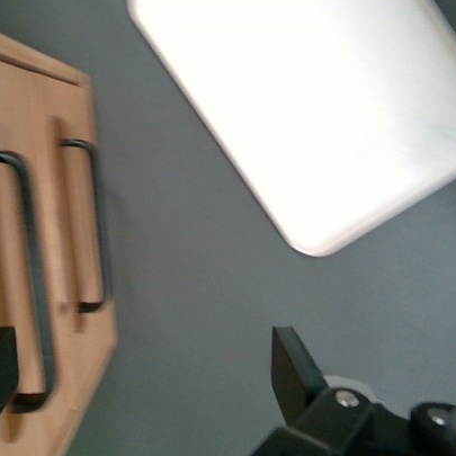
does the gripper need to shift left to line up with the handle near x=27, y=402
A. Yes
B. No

A.

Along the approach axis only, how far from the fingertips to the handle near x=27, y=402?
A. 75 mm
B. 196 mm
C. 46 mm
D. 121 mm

D.

